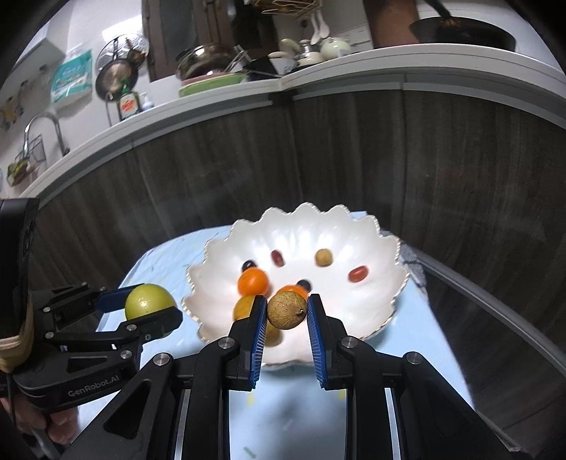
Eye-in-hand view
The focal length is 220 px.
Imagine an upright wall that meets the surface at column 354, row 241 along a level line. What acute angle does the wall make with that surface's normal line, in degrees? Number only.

50

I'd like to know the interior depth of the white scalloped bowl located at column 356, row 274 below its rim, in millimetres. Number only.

60

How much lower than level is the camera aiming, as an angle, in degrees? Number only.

32

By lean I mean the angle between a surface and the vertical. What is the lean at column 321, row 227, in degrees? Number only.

40

